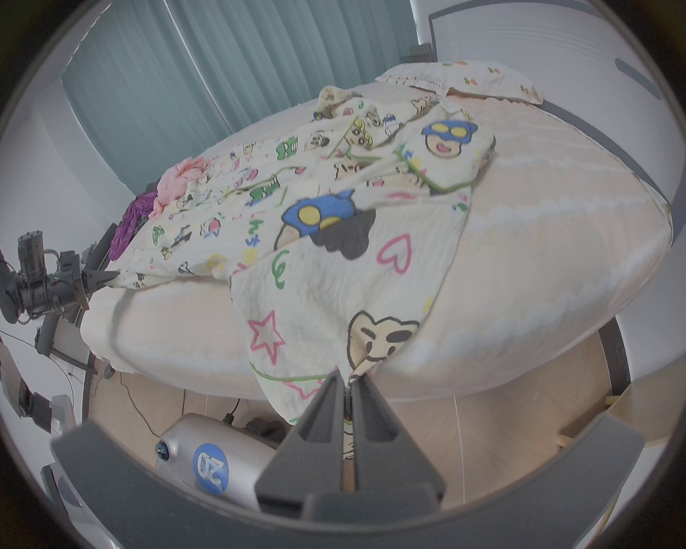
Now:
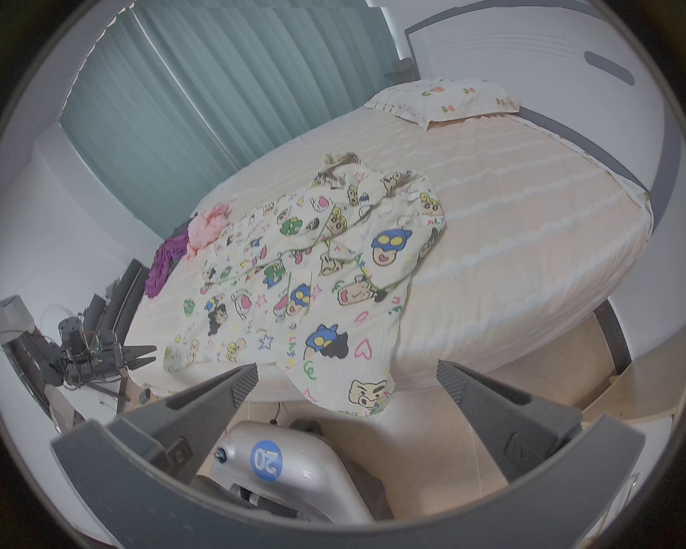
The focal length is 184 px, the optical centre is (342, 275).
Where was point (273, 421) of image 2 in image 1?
[229, 417]
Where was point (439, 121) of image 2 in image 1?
[460, 91]
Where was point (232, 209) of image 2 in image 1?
[211, 165]
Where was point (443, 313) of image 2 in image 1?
[505, 286]
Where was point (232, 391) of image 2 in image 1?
on the gripper
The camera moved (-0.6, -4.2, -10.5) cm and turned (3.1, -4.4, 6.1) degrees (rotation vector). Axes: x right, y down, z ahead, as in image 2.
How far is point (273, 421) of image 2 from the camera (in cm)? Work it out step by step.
Match in image 1: (229, 417)
Lens distortion: too large to triangulate
Depth by eye ≈ 47.1 cm
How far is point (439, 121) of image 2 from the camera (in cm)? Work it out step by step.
Match in image 1: (460, 91)
Lens distortion: too large to triangulate
Depth by eye ≈ 40.7 cm
